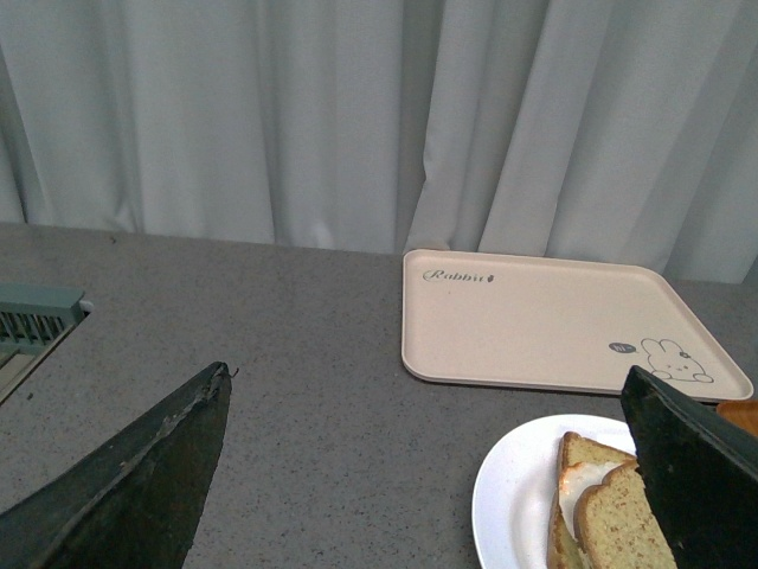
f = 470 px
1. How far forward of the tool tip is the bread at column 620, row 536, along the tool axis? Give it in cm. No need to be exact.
10 cm
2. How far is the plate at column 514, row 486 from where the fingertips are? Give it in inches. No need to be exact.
12 in
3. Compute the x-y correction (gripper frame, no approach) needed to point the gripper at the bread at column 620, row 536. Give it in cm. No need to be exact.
Right by 15 cm; down by 22 cm
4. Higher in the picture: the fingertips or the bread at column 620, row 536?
The fingertips
